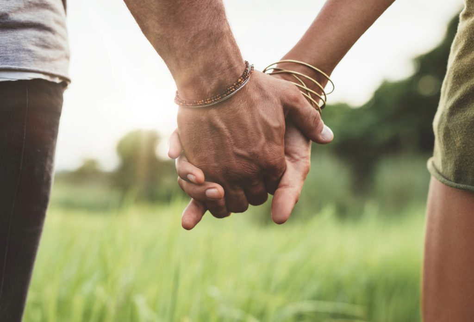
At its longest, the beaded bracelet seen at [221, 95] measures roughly 2.7 inches.
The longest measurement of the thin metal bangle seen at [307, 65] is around 2.4 inches.
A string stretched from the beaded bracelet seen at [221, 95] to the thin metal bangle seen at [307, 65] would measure 4.4 inches.
